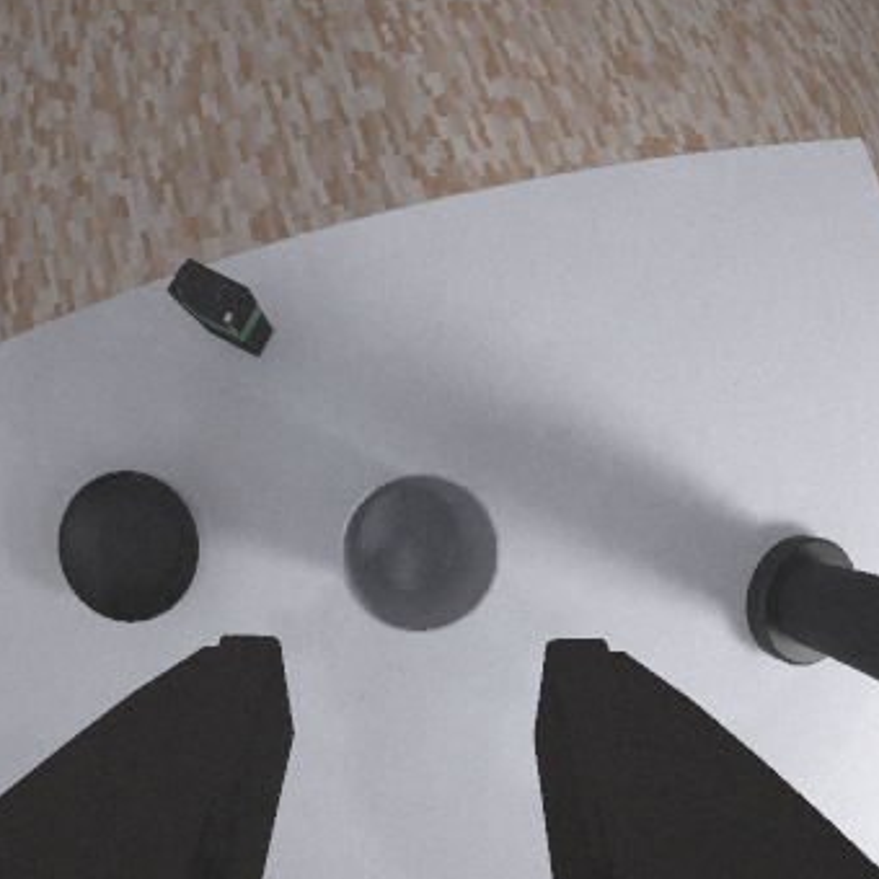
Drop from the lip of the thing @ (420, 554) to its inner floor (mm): 96
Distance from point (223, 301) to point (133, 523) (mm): 164
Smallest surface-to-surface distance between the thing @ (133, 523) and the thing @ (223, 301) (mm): 90
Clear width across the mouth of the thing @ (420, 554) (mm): 71
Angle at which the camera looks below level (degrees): 83
